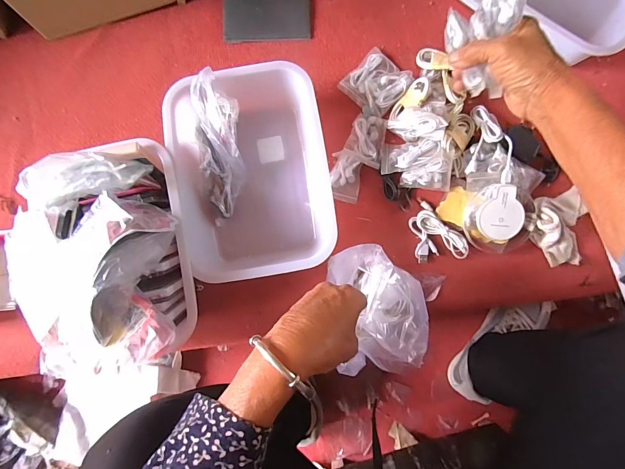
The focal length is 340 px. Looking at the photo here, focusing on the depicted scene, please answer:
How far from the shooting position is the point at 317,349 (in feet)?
0.816

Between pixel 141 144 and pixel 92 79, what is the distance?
22.8cm

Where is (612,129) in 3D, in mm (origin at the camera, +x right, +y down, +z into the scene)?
(233, -82, 264)

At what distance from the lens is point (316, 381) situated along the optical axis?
0.651 m

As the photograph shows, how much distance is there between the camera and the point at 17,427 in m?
0.663

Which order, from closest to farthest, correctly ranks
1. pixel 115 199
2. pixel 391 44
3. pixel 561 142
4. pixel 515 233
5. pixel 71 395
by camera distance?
pixel 561 142 → pixel 115 199 → pixel 515 233 → pixel 391 44 → pixel 71 395

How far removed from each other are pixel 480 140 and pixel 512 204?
0.107m

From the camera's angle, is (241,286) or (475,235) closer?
(475,235)

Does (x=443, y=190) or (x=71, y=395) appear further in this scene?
(x=71, y=395)

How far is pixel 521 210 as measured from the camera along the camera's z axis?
1.550ft

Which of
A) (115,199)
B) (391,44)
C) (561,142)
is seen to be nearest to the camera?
(561,142)

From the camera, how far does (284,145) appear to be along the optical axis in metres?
0.541

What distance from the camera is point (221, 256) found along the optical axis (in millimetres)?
521

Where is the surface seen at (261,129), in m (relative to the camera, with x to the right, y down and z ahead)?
(-0.082, -0.167, 0.543)

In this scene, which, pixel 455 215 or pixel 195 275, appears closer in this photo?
pixel 195 275

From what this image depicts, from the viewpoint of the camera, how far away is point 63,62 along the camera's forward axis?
0.593 meters

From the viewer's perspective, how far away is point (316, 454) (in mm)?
649

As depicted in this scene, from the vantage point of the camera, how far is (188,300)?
449mm

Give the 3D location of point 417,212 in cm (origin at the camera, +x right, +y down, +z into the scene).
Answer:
(15.9, -3.3, 51.5)

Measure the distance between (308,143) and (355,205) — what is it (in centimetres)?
12.0

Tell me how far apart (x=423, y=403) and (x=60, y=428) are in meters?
0.707

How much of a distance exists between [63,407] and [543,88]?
3.011 feet

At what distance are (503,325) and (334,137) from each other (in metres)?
0.437
